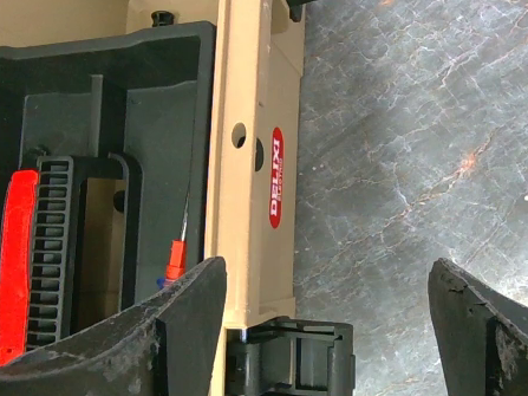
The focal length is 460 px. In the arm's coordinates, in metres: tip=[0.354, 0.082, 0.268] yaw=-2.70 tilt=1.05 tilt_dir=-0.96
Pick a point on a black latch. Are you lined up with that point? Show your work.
Black latch: pixel (299, 367)
Where the gripper would land, going straight down: (410, 277)
Offset right in the picture ≈ -0.055 m
Offset up in the picture ≈ -0.055 m
Picture right, in the arm's axes = (cos(yaw), sin(yaw)) = (cos(-2.70), sin(-2.70)) = (-0.904, -0.427)
Picture up, in the arm's axes = (-sin(yaw), cos(yaw)) = (0.427, -0.904)
Move = offset right × picture right + offset up × picture up = -0.055 × (-0.904, -0.427) + (-0.055) × (0.427, -0.904) = (0.026, 0.073) m
Goal = tip + move = (0.354, 0.082) + (0.026, 0.073) = (0.380, 0.155) m
Distance to move = √(0.026² + 0.073²) = 0.077 m
Lined up (within 0.02 m)? 0.077 ≥ 0.02, so no
